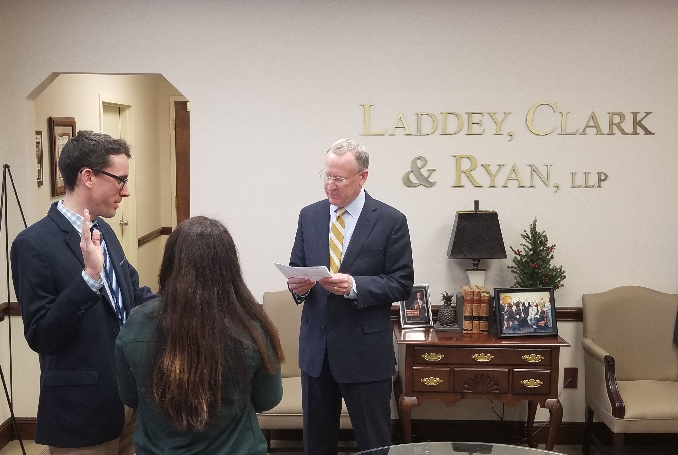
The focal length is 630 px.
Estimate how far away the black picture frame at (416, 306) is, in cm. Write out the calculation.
Edge pixels: (416, 284), (416, 328)
Real size ≈ 27.4 cm
Apparent size = 328 − 284 = 44 px
Distance from the camera = focal length × real size ÷ apparent size = 630 × 27.4 ÷ 44 = 392.3 cm
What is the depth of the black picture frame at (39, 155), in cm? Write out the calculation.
Edge pixels: (38, 130), (40, 186)
Real size ≈ 37.9 cm
Apparent size = √((40 − 38)² + (186 − 130)²) = 56 px
Distance from the camera = focal length × real size ÷ apparent size = 630 × 37.9 ÷ 56 = 426.4 cm
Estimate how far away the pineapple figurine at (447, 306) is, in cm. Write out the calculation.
Edge pixels: (446, 291), (443, 326)
Real size ≈ 22.1 cm
Apparent size = √((446 − 443)² + (326 − 291)²) = 35 px
Distance from the camera = focal length × real size ÷ apparent size = 630 × 22.1 ÷ 35 = 397.8 cm
